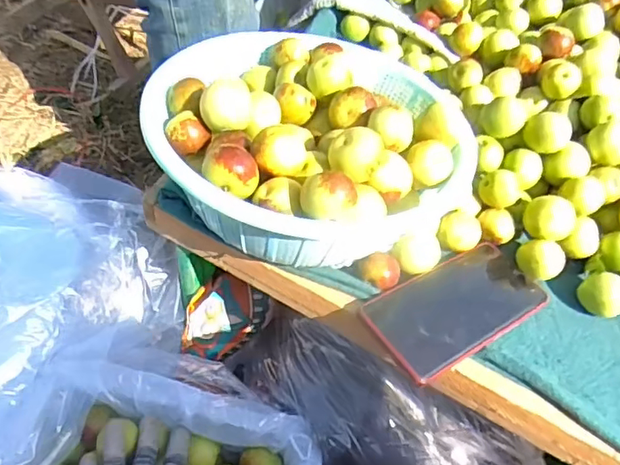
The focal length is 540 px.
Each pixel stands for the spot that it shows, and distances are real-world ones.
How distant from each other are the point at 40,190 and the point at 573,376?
56.3 cm

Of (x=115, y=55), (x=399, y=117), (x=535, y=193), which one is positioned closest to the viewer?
(x=399, y=117)

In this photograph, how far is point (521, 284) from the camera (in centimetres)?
49.9

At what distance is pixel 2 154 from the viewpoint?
35.91 inches

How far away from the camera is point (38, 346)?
0.491 meters

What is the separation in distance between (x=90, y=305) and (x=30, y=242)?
3.39 inches

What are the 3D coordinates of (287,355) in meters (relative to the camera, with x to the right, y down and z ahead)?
(-0.024, 0.126, 0.556)

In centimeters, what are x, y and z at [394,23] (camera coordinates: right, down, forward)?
(9.9, -24.7, 65.0)

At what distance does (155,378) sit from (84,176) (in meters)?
0.268

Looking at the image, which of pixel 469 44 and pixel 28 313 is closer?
pixel 28 313

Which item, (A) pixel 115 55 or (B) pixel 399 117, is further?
(A) pixel 115 55

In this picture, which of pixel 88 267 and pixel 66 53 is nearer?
pixel 88 267

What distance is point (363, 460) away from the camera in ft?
1.654

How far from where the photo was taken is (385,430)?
19.58 inches

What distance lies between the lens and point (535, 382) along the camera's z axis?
417mm

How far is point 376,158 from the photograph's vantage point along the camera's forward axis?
0.387 m

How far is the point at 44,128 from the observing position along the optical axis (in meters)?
0.974

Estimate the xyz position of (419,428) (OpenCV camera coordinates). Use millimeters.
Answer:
(101, 182, 512)

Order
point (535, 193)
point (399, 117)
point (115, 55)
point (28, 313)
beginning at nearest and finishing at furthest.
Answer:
point (399, 117), point (28, 313), point (535, 193), point (115, 55)

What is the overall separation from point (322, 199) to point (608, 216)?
32.8 centimetres

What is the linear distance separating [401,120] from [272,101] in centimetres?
10.6

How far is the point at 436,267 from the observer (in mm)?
475

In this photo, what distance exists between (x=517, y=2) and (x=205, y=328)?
53.9 centimetres
